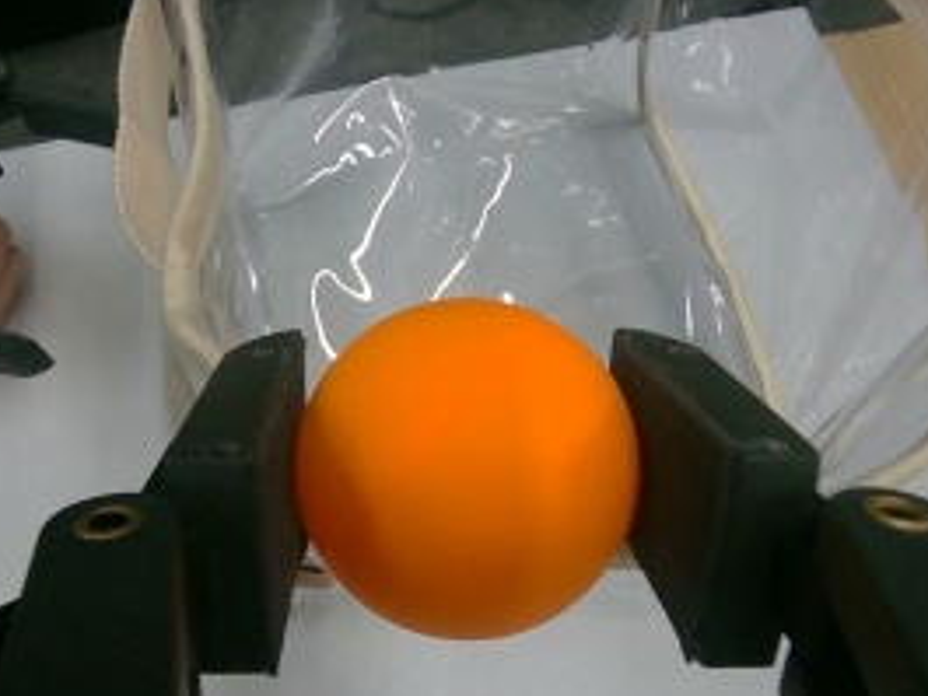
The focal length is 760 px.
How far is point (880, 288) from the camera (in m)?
0.36
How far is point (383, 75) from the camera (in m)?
0.41
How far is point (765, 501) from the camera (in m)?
0.08
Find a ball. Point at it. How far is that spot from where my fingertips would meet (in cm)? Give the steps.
Where the fingertips would meet: pixel (465, 453), depth ≈ 11.2 cm
Ball: pixel (464, 466), depth ≈ 8.6 cm
Forward = object depth - fingertip depth = 8.6 - 11.2 = -2.6 cm
Right of the fingertips ≈ -0.2 cm
Down from the fingertips ≈ 0.0 cm
Distance = sqrt(forward^2 + right^2 + down^2) = sqrt((-2.6)^2 + (-0.2)^2 + 0.0^2) = 2.6 cm
